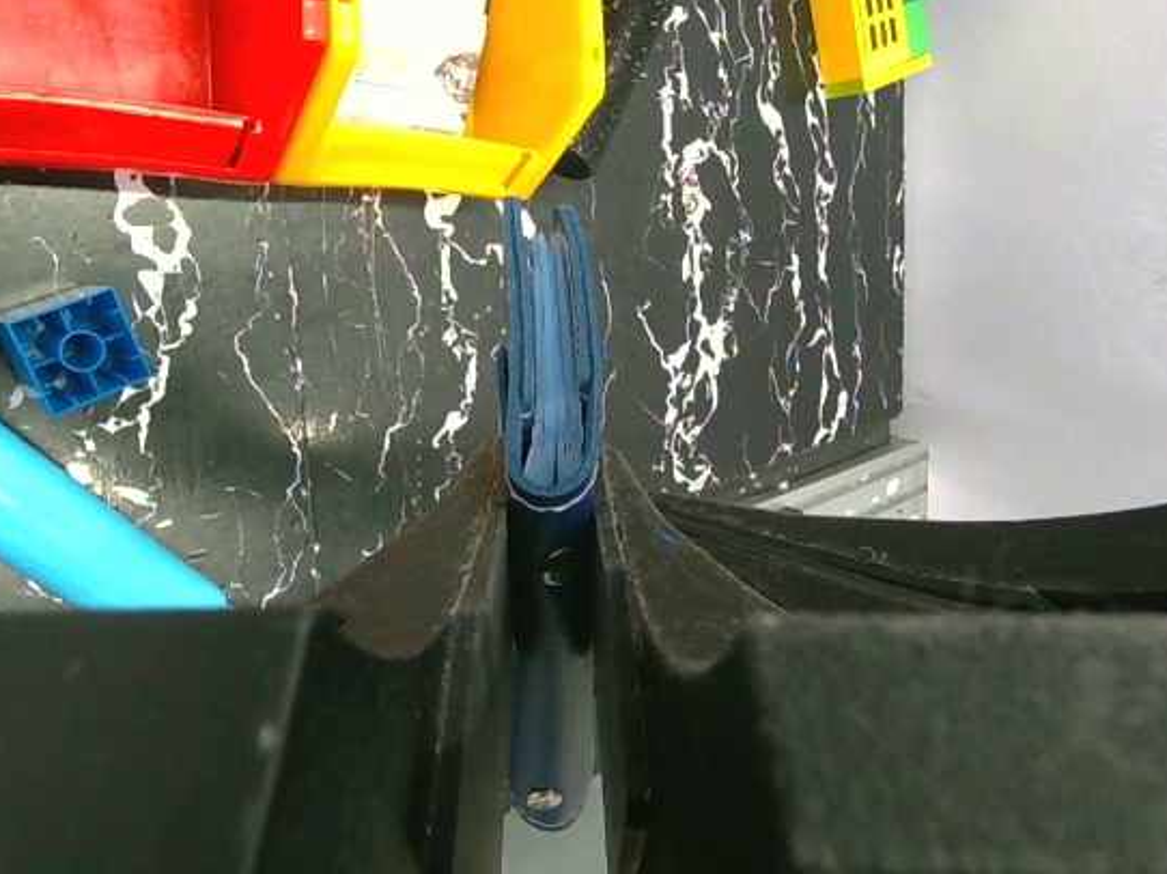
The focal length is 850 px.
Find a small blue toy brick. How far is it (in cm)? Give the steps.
Position in the image: (69, 345)
Opposite edges: (51, 298), (93, 402)
Size in the image = sqrt((93 - 51)^2 + (402 - 298)^2) = 112 px
Real size ≈ 3.5 cm
Distance = focal length * real size / size in the image = 850 * 3.5 / 112 = 26.6 cm
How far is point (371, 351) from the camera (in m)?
0.38
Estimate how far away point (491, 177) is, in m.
0.37
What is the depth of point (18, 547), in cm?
26.2
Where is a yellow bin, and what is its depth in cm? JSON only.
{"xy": [539, 93], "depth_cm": 36.1}
